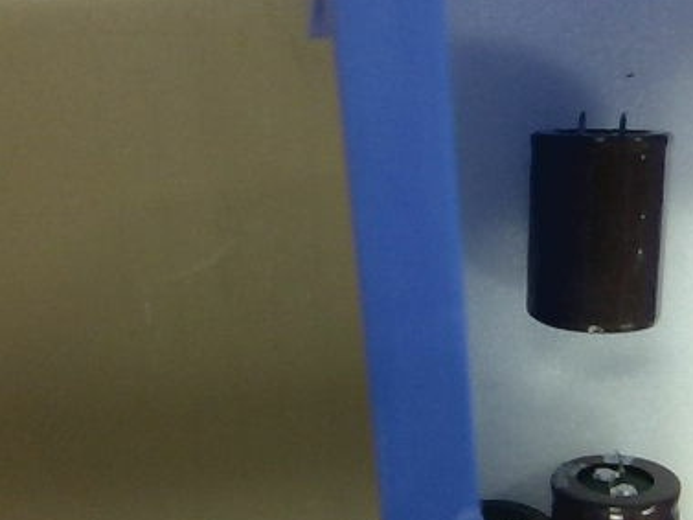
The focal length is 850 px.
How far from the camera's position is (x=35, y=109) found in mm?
339

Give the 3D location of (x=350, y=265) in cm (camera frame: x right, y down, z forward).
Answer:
(0.2, 0.2, 34.2)

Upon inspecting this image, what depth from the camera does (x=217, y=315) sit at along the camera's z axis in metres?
0.35

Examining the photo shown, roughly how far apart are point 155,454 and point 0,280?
94 mm

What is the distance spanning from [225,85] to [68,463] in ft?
0.56

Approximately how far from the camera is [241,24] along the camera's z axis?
0.33 meters

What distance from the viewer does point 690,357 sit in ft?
0.98

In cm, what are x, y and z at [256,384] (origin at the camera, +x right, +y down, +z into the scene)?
(-3.7, 5.2, 35.1)

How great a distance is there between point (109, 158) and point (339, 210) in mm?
92

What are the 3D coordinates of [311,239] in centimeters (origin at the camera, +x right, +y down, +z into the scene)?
(-1.4, -0.8, 34.1)

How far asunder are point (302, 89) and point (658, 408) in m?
0.18

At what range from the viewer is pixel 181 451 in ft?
1.17

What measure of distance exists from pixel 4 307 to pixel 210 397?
90 millimetres

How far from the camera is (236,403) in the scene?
35.2cm

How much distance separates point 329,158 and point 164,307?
0.09m

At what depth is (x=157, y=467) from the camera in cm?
35.8

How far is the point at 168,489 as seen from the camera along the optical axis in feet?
1.18

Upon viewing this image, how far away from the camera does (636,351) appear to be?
0.985 feet
